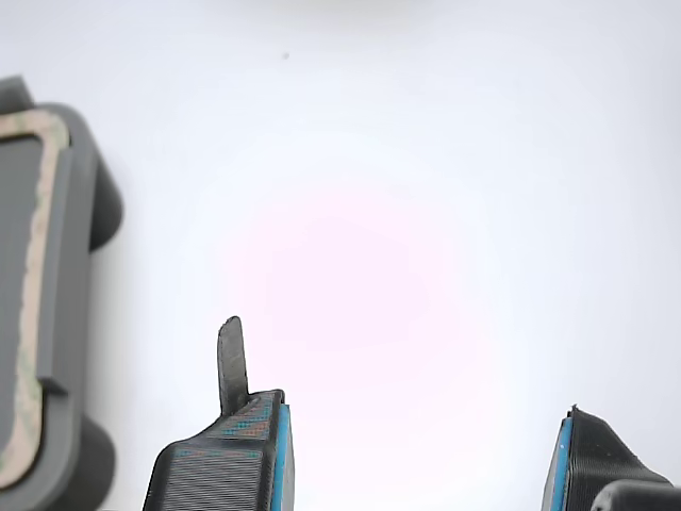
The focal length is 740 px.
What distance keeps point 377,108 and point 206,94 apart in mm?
86

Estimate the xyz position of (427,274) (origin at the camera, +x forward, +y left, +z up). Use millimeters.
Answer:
(312, -32, -1)

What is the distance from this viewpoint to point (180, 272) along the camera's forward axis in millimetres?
314

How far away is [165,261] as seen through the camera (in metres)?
0.316

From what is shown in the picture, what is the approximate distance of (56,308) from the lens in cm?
23.1

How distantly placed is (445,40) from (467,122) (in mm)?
56

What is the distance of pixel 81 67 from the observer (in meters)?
0.368

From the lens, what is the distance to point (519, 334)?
0.300 meters

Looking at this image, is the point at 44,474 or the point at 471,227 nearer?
the point at 44,474

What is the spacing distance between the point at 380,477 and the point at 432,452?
0.023m

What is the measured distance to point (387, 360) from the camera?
11.65 inches

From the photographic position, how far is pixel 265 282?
0.311 meters

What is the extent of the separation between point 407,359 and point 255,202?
98 mm

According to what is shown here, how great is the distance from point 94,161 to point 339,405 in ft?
0.466

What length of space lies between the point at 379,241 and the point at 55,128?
15.0 cm

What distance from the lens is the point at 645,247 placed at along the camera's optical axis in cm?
31.8

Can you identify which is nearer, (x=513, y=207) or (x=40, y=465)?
(x=40, y=465)

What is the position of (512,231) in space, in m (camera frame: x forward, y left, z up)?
(0.321, -0.071, 0.018)

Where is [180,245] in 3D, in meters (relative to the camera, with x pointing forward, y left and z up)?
(0.319, 0.076, 0.012)

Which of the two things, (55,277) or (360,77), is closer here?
(55,277)

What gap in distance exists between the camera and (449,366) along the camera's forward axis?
29.4 centimetres
